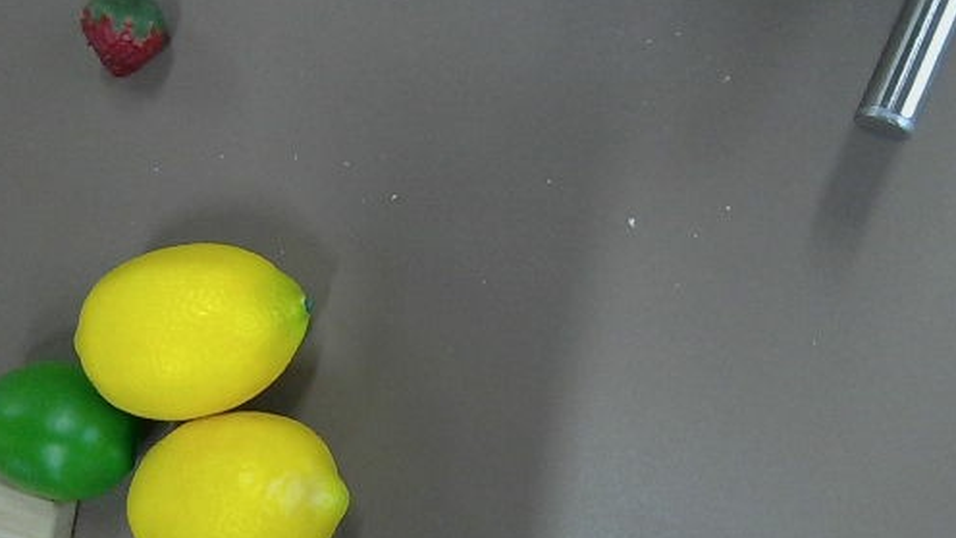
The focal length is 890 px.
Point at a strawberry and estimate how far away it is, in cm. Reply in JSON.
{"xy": [122, 18], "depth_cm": 35.5}
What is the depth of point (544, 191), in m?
0.357
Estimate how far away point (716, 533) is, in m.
0.350
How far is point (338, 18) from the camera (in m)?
0.369
